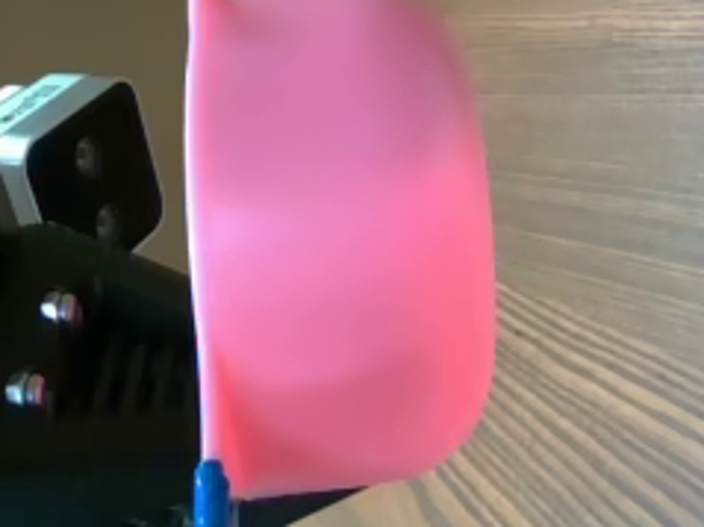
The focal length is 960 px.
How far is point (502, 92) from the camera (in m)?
0.51
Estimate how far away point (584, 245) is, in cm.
41.0
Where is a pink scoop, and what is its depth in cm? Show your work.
Location: (343, 278)
Opposite edges: (189, 243), (489, 221)
Span in the image = √((489 − 189)² + (243 − 221)²) = 301 px
Actual span ≈ 3.3 cm
Distance from the camera = focal length × actual span / span in the image = 960 × 3.3 / 301 = 10.5 cm
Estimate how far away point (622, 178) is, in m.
0.40
